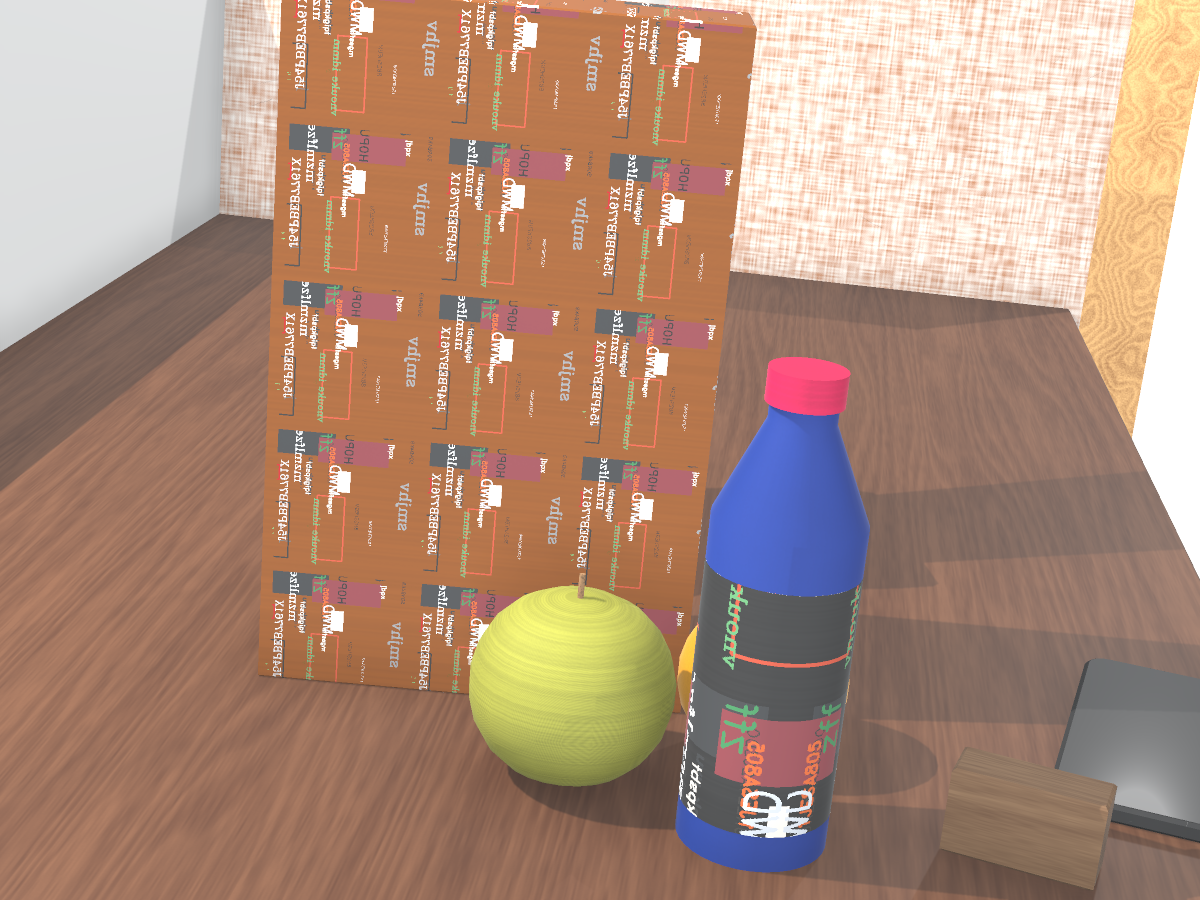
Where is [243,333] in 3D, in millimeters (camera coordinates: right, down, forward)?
(-254, -83, 1376)

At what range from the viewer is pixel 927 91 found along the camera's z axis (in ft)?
5.36

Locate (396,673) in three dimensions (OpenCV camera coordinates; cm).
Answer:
(-9.0, 9.9, 85.4)

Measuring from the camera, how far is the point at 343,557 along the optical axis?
837 mm

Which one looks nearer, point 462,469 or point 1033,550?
point 462,469

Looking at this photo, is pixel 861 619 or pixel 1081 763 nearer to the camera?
pixel 1081 763

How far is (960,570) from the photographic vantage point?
1.06 meters

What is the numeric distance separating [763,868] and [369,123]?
0.33 metres

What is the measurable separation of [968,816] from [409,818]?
0.715 feet

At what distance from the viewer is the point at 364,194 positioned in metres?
0.79

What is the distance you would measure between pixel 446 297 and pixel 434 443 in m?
0.06

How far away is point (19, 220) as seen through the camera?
128.8 centimetres

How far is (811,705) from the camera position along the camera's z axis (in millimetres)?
716

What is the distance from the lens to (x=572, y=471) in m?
0.82

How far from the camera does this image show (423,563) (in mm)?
838

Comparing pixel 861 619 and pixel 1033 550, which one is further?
pixel 1033 550

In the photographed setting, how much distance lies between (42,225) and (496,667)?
708 mm
